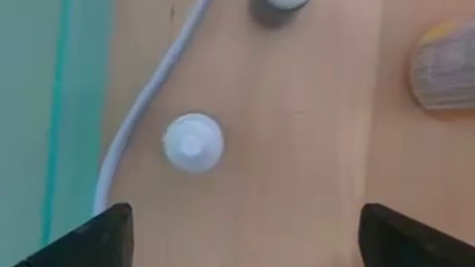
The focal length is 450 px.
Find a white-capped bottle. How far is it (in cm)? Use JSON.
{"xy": [193, 140], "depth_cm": 12.6}
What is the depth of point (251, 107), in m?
0.164
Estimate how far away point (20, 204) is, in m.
0.168
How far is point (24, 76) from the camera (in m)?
0.164
